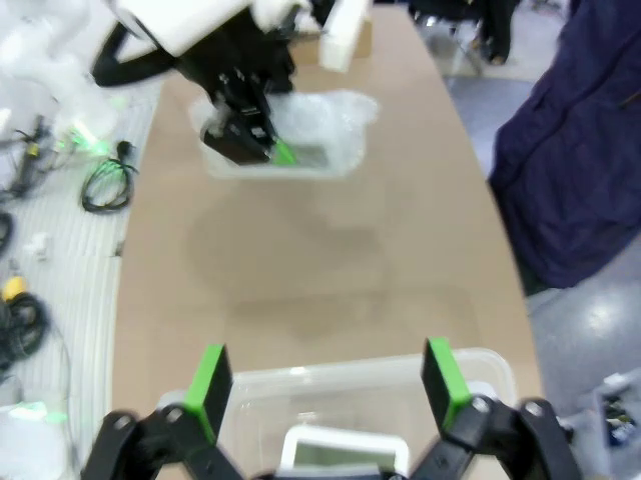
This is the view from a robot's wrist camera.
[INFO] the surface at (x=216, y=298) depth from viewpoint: 48.8 cm
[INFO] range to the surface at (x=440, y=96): 65.0 cm
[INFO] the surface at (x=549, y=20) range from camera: 249.8 cm
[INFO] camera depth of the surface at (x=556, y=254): 53.8 cm
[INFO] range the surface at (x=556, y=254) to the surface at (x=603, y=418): 110.1 cm
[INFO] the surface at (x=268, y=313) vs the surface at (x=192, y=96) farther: The surface at (x=192, y=96)
